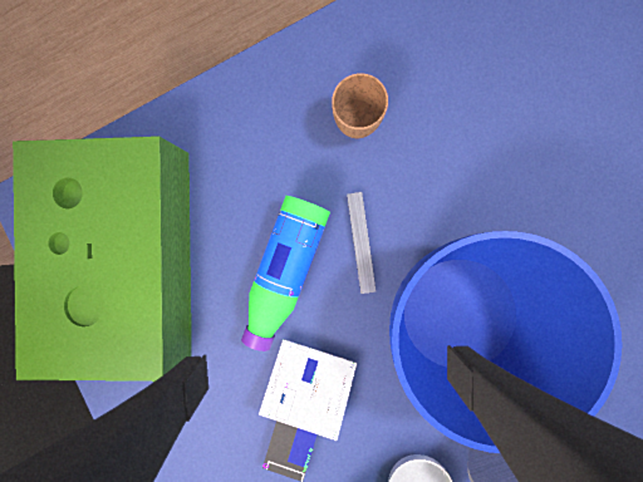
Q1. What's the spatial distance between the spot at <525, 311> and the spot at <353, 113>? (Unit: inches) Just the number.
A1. 10

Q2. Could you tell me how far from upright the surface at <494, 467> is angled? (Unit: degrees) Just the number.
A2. 0

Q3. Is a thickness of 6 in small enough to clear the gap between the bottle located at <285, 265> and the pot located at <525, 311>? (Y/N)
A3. N

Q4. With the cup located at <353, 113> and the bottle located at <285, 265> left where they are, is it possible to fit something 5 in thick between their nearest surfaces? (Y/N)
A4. N

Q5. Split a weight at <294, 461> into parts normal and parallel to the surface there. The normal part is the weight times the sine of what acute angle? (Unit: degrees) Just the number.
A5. 90

